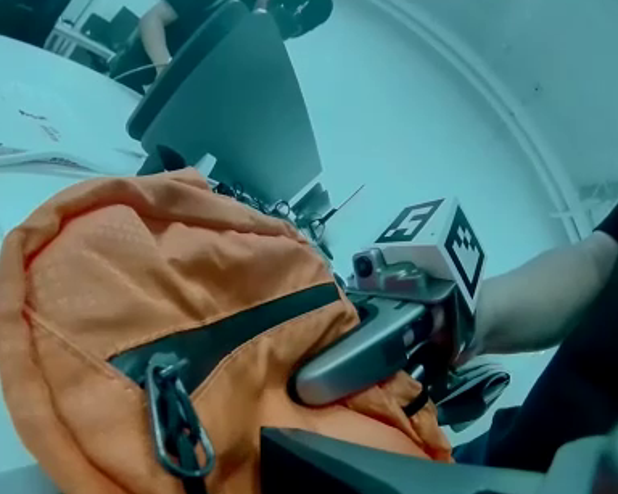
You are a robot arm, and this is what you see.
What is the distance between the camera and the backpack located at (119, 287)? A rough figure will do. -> Roughly 8 cm.
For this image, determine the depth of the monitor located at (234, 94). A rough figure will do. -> 34 cm.
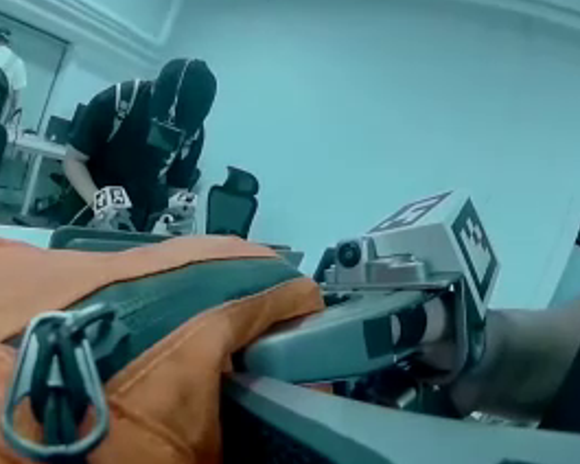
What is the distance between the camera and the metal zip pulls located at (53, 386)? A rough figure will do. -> Roughly 6 cm.
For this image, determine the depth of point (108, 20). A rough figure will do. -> 231 cm.
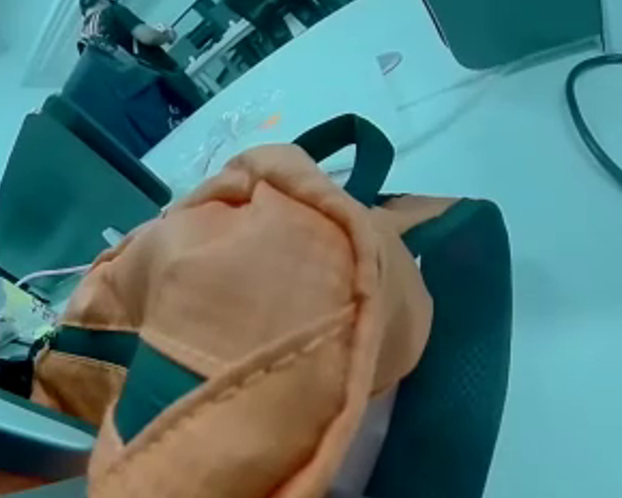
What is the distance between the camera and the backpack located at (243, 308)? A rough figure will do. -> Roughly 7 cm.
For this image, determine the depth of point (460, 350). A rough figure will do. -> 15 cm.
